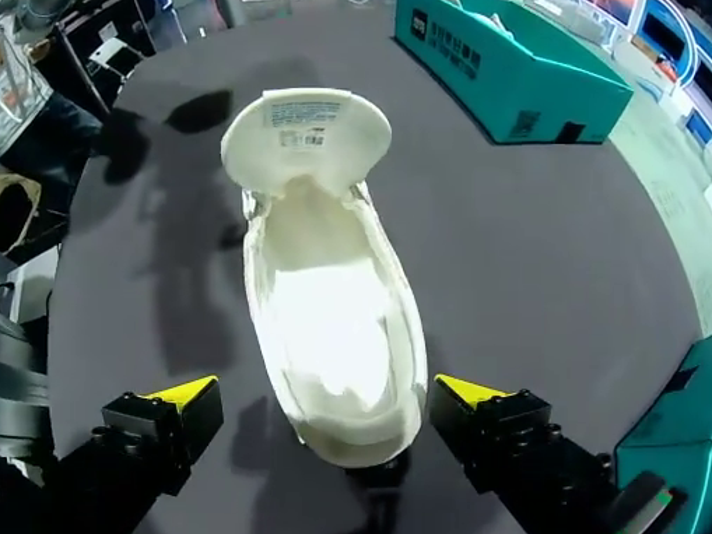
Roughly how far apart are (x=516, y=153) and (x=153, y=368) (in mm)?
484

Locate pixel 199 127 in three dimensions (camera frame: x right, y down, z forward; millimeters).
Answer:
(-218, -202, 347)

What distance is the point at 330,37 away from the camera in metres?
0.484

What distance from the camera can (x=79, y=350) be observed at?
0.687 feet

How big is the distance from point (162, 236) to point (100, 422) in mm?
216

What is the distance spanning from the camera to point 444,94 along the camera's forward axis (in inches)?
15.15

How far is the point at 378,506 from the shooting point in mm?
175

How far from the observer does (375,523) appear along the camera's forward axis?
168 millimetres

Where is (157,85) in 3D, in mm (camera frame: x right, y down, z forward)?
(-396, -384, 425)

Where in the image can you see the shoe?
(329,290)

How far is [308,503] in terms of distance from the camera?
175 mm

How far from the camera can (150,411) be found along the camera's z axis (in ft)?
0.200

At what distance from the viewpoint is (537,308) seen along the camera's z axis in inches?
9.67

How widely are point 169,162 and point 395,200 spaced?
11.49 inches

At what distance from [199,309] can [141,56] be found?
219.8 centimetres

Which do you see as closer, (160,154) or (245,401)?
(245,401)

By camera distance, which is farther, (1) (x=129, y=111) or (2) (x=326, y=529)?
(1) (x=129, y=111)

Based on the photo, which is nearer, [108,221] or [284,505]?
[284,505]
